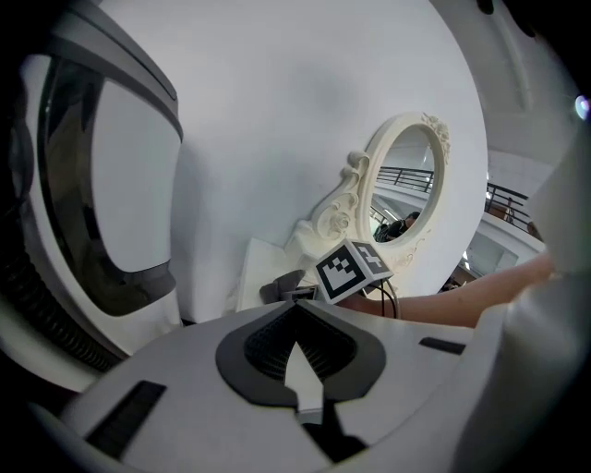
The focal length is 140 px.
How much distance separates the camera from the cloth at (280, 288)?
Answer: Estimated at 0.278 m.
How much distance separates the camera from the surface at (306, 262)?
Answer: Estimated at 0.372 m.
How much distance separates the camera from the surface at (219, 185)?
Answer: Estimated at 0.375 m.
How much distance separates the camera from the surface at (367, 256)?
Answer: Estimated at 0.171 m.
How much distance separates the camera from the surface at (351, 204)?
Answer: Estimated at 0.442 m.
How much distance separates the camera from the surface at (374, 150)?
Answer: Estimated at 0.371 m.
